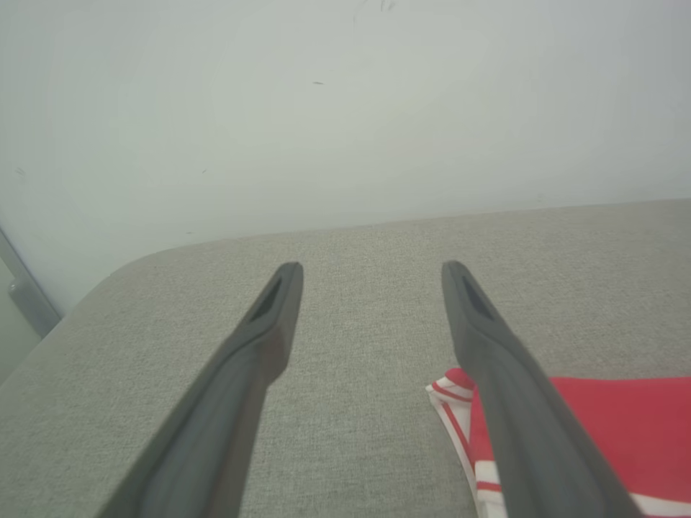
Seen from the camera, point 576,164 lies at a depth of 57 cm.
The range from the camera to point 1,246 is 68 cm.
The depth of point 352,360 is 27 cm.
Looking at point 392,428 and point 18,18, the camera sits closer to point 392,428.
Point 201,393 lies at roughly 7 cm from the camera.
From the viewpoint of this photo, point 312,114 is 55 cm away.
